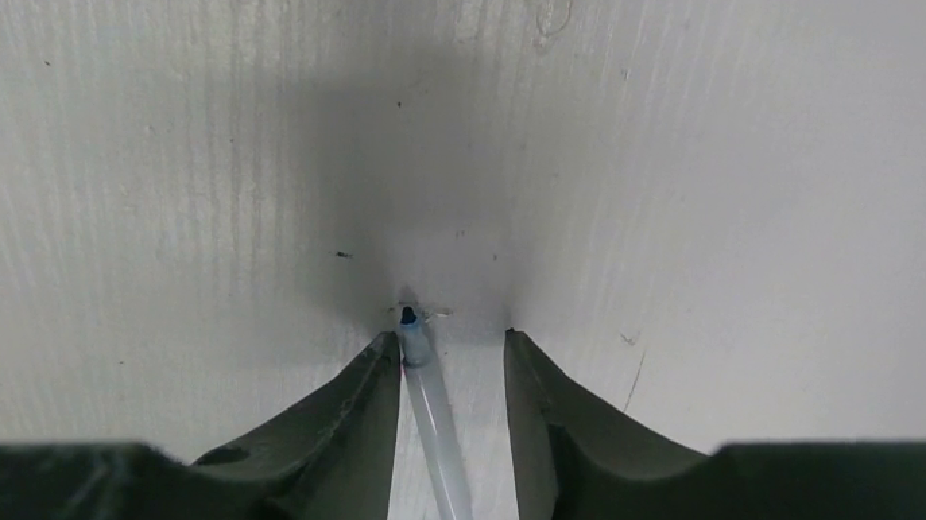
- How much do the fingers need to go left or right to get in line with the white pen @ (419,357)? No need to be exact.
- 0.01 meters to the left
